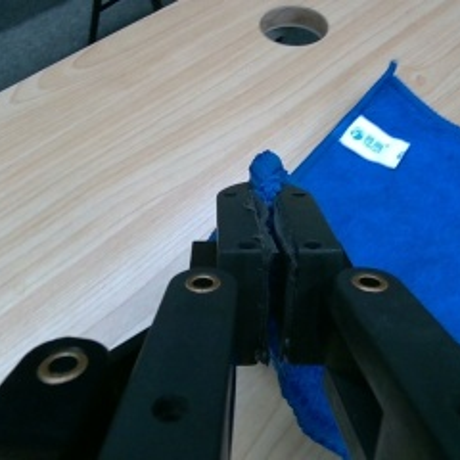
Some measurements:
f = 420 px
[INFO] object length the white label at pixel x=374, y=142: 3.2cm
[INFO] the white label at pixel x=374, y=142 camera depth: 23.0cm
